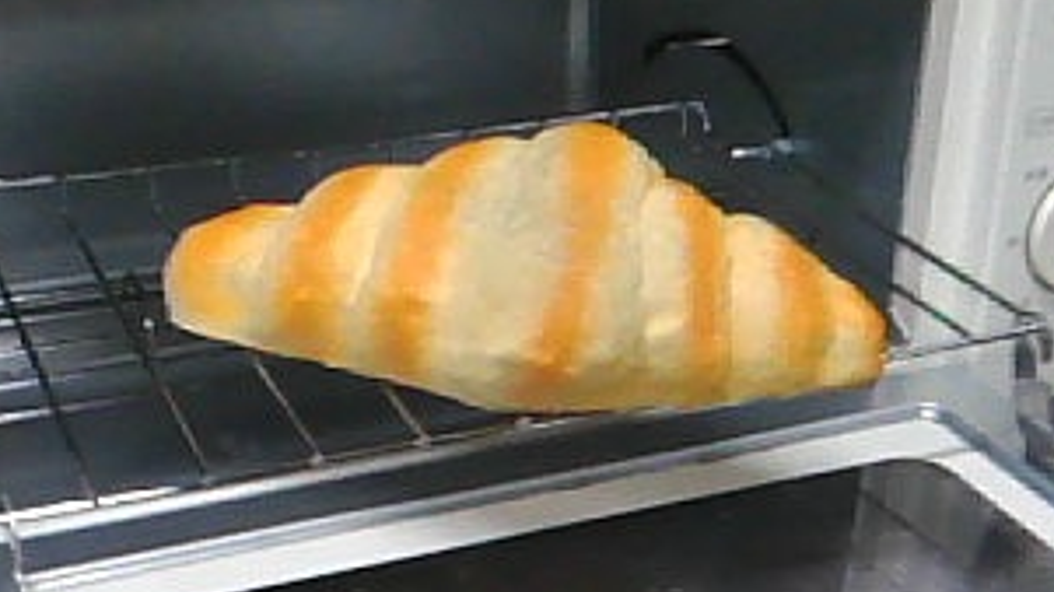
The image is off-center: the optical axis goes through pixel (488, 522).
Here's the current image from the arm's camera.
**Question:** What translation vector, in cm, points from the camera to the bread? Axes: x right, y down, z forward.
**Answer:** (0.5, -5.0, 34.8)

